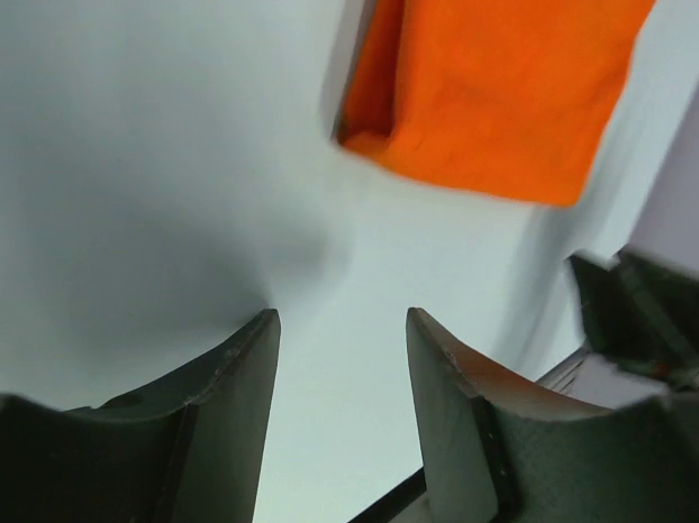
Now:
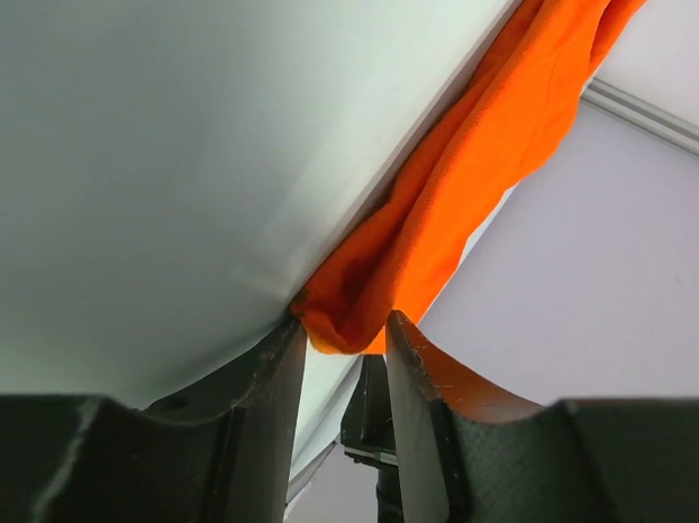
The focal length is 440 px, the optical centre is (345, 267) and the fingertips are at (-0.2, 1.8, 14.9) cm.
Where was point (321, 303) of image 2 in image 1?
[363, 123]
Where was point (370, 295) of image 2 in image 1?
[396, 87]
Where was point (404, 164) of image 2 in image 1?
out of view
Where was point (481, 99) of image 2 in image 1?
out of view
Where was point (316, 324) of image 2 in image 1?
[370, 144]
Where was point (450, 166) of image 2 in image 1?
out of view
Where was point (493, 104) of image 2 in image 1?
out of view
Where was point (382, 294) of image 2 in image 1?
[403, 79]
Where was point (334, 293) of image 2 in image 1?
[366, 108]
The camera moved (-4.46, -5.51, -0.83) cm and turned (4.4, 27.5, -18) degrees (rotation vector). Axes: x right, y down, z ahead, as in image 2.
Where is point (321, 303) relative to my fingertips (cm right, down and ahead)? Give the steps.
Same point in image 1: (363, 123)
Lens distortion: small
Without the rotation = (363, 123) rotated by (-4.4, -27.5, 18) degrees = (188, 129)
Parallax in y = 129 − 303 = -174 px
Pixels from centre = 129 − 267 = -138 px
Depth = (focal length × move down − pixels from centre × move ahead) / parallax = (440 × (-5.51) − (-138) × (-0.83)) / (-174) = (-2424.4 − 114.54) / (-174) = -2538.94 / (-174) = 14.6 cm
Right of the camera = (x − centre x) × depth / focal length = (321 − 345) × 14.6 / 440 = -0.8 cm
Down from the camera = (y − centre y) × depth / focal length = (303 − 267) × 14.6 / 440 = 1.2 cm
Offset = (right, down, depth) − fingertips = (-0.8, 1.2, 14.6) − (-0.2, 1.8, 14.9) = (-0.6, -0.6, -0.3) cm
Would closing now pinch that exact spot? yes
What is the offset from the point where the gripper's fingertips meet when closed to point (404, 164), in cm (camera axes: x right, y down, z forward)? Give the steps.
Same point in image 1: out of view, so can't triangulate
Depth ≈ 15.3 cm
Right of the camera = (x − centre x) × depth / focal length = (404 − 345) × 15.3 / 440 = 2.1 cm
Down from the camera = (y − centre y) × depth / focal length = (164 − 267) × 15.3 / 440 = -3.6 cm
Offset = (right, down, depth) − fingertips = (2.1, -3.6, 15.3) − (-0.2, 1.8, 14.9) = (2.3, -5.4, 0.4) cm
Would closing now pinch that exact spot? no
